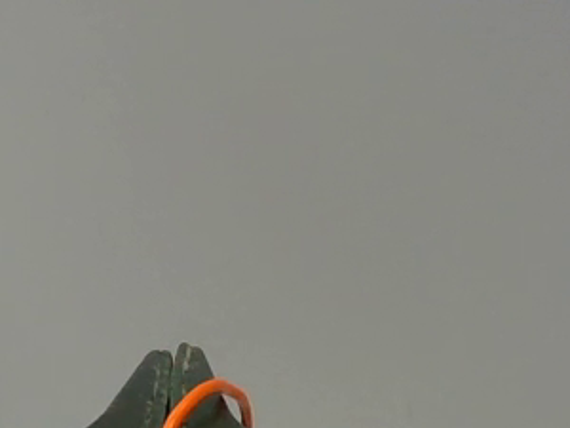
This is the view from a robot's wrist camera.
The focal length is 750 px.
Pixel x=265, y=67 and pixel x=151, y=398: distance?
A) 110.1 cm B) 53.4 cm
B
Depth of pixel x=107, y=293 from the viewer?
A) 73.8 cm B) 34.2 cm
A
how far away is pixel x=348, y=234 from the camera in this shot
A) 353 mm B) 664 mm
B
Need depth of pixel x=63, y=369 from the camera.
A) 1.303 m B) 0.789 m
B
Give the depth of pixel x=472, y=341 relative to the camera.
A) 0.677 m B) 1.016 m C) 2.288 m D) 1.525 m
A
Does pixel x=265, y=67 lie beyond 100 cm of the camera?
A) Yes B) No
B
